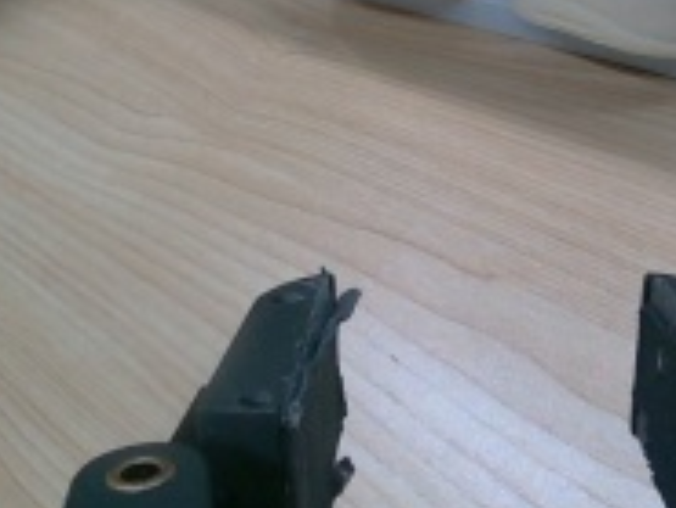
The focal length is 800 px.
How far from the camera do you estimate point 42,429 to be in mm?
232

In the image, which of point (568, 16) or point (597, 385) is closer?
point (597, 385)

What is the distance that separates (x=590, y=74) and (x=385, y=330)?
0.110m

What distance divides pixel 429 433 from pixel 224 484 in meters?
0.124

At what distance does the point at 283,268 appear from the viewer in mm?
241

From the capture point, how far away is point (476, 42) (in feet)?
0.920

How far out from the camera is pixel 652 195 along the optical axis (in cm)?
21.3

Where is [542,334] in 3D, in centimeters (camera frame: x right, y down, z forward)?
(5.2, 2.0, 19.7)

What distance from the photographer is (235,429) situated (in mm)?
72

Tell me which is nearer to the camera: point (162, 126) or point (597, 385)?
point (597, 385)

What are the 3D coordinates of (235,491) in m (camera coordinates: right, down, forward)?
(-0.009, 0.022, 0.073)

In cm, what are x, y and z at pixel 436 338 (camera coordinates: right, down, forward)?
(2.6, 2.2, 20.7)

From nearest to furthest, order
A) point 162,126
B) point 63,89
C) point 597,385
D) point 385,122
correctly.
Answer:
point 597,385 < point 385,122 < point 162,126 < point 63,89

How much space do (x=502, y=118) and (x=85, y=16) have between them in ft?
0.718

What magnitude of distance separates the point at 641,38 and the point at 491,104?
0.183ft

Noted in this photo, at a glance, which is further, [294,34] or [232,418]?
[294,34]

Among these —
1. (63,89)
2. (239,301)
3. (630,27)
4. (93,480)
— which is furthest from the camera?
(63,89)

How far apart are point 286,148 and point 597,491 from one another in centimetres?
15.8

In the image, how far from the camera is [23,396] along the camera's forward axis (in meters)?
0.243

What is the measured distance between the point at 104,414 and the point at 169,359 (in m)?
0.023

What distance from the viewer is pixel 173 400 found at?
22.4 centimetres

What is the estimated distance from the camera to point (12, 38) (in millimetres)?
388

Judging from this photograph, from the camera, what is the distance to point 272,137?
282 millimetres
